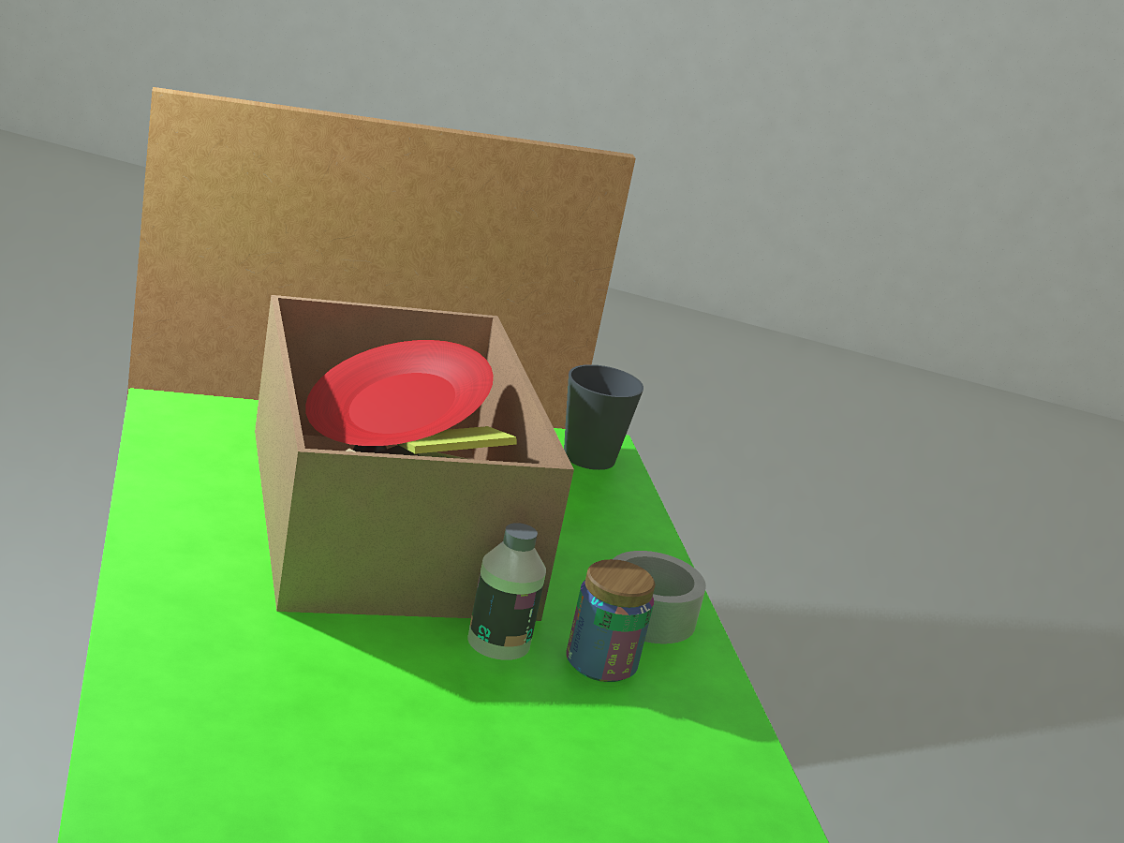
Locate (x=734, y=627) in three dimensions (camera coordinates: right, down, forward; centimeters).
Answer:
(36.4, 43.3, 327.0)

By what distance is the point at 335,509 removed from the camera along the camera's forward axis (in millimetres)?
1430

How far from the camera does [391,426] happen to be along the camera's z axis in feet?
5.28

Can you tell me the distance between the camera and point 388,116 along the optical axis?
5055 mm

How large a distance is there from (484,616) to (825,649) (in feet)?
6.35

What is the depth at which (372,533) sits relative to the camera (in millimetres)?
1450

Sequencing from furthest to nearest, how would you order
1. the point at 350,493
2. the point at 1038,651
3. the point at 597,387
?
1. the point at 1038,651
2. the point at 597,387
3. the point at 350,493

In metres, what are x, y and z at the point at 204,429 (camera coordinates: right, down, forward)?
(-0.408, 0.009, 1.775)

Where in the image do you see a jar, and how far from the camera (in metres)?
(611,620), 1.427 metres

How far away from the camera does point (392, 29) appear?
4.95 meters

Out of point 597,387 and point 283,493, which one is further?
point 597,387

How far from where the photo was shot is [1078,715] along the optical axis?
10.535 ft

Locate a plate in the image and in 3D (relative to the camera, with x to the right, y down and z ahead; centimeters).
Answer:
[399,392], at (-17.4, -3.1, 166.1)

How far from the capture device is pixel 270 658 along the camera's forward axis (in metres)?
1.39

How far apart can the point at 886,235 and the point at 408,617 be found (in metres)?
3.61

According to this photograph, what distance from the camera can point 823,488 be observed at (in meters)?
3.99

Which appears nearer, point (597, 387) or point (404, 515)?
point (404, 515)

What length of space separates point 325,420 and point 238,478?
140 millimetres

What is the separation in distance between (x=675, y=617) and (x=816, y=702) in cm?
162.4
